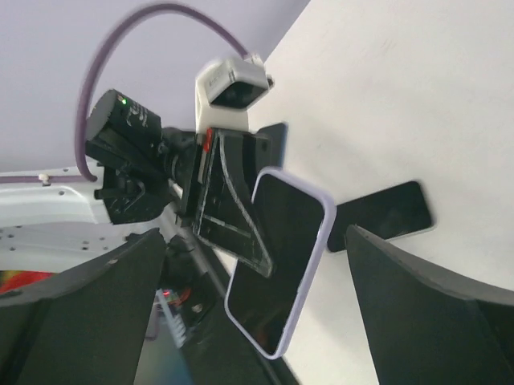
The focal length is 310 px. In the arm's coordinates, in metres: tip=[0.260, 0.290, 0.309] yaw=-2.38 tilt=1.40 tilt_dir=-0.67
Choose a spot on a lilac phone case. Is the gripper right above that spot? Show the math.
Lilac phone case: at (325, 200)
Spot straight below the gripper: (417, 305)
Offset right in the image ≈ 0.009 m, after correcting for the viewing angle (in raw pixels, the point is left of the landing spot)
Offset up in the image ≈ 0.040 m
Image right, in the arm's axes = (cos(yaw), sin(yaw)) = (cos(-2.38), sin(-2.38)) = (-0.724, -0.690)
Image up, in the arm's axes = (-sin(yaw), cos(yaw)) = (0.690, -0.724)
Move = offset right × image right + offset up × image up = 0.009 × (-0.724, -0.690) + 0.040 × (0.690, -0.724) = (0.021, -0.035) m
Goal = tip + move = (0.260, 0.290) + (0.021, -0.035) = (0.281, 0.255) m
Length of the move = √(0.021² + (-0.035)²) = 0.041 m
Lined up (within 0.02 m)? 0.041 ≥ 0.02, so no
